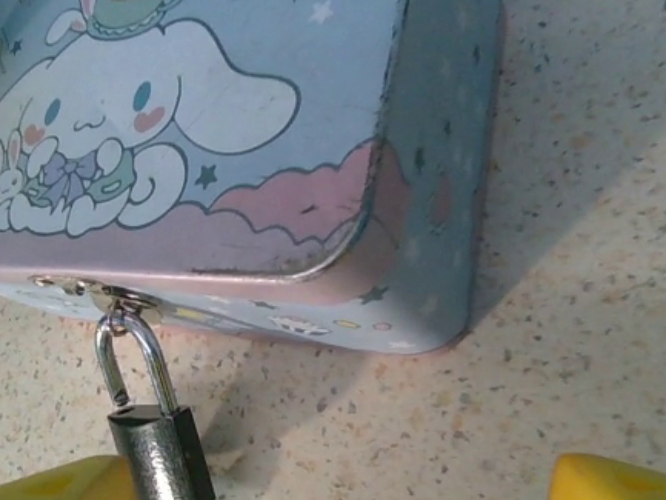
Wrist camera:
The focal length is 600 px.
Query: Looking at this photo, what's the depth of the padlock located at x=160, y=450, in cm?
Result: 16.3
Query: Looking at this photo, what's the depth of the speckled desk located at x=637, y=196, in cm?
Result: 15.6
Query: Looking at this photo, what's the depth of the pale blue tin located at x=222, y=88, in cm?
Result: 13.3
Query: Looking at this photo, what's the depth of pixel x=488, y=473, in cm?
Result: 14.8
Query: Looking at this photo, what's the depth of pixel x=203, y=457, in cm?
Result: 17.0
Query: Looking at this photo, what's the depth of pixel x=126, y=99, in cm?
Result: 14.8
